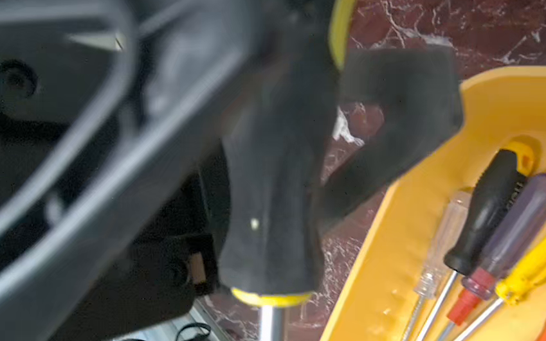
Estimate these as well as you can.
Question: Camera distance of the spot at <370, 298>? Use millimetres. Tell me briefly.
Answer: Relative to the camera, the spot at <370, 298> sits at a depth of 304 millimetres.

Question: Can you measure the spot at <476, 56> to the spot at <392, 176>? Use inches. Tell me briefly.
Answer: Straight-line distance, the spot at <476, 56> to the spot at <392, 176>: 12.5 inches.

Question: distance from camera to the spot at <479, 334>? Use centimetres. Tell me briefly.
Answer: The distance from the camera to the spot at <479, 334> is 27.5 centimetres.

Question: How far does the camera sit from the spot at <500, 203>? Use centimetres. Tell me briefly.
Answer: The camera sees the spot at <500, 203> at a depth of 28.0 centimetres.

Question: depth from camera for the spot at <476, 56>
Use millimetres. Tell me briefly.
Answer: The spot at <476, 56> has a depth from the camera of 366 millimetres.

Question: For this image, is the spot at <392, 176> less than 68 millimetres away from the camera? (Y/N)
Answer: N

